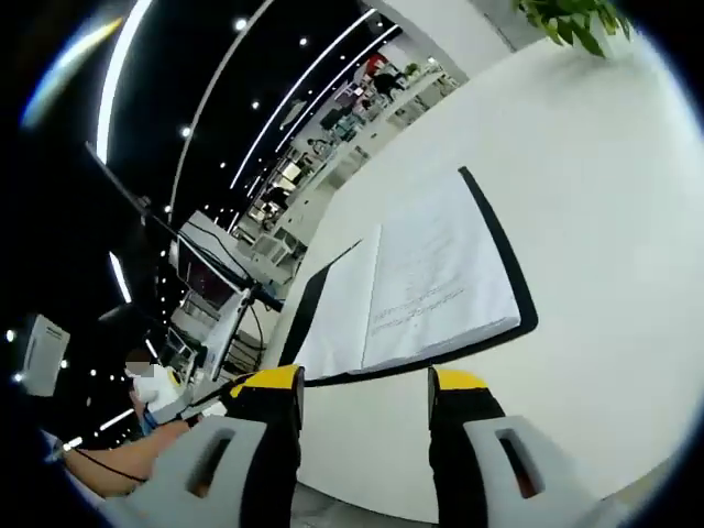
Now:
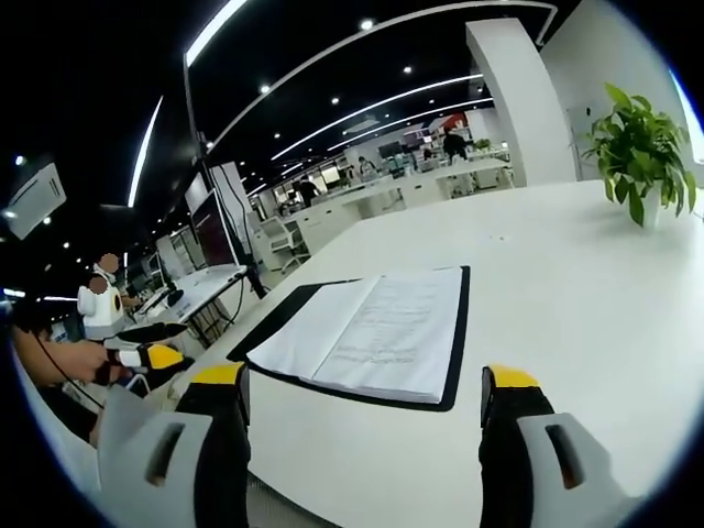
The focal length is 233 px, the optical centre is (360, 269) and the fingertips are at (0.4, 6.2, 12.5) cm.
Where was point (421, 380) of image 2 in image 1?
[487, 307]
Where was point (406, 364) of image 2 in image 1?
[458, 297]
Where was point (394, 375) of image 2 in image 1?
[452, 317]
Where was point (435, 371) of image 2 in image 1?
[496, 288]
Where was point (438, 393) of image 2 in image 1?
[513, 312]
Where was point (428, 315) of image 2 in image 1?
[451, 232]
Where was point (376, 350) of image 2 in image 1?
[417, 299]
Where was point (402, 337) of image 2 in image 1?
[437, 270]
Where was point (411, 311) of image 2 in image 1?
[432, 239]
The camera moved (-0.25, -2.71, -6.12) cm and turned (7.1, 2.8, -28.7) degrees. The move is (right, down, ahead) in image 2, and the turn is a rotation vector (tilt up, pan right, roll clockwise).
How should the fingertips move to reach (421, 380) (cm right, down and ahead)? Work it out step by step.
Match in image 1: (487, 307)
Lens distortion: too large to triangulate
Depth by eye ≈ 23.6 cm
Right of the camera ≈ 6.9 cm
Down from the camera ≈ 12.7 cm
From the fingertips = (right, down, depth) - fingertips = (6.9, 12.7, 23.6) - (0.4, 6.2, 12.5) = (6.5, 6.5, 11.1) cm
Between the fingers? no
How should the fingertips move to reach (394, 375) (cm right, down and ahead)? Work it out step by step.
Match in image 1: (452, 317)
Lens distortion: small
Corrected for the turn = (452, 317) rotated by (-7.1, -2.8, 28.7) degrees = (401, 383)
Shift in y = 383 - 375 = 8 px, too small to triangulate
Depth by eye ≈ 25.9 cm
Right of the camera ≈ 4.1 cm
Down from the camera ≈ 12.9 cm
From the fingertips = (right, down, depth) - fingertips = (4.1, 12.9, 25.9) - (0.4, 6.2, 12.5) = (3.7, 6.7, 13.4) cm
Between the fingers? no
